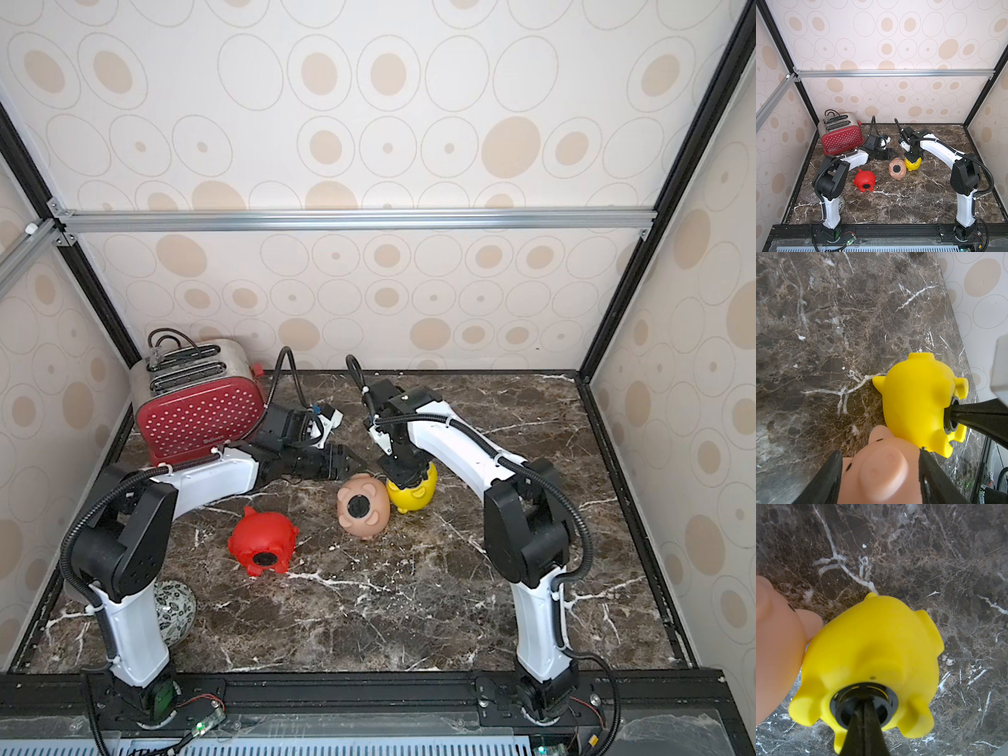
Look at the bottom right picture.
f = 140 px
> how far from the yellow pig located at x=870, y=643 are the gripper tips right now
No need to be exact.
0.04 m
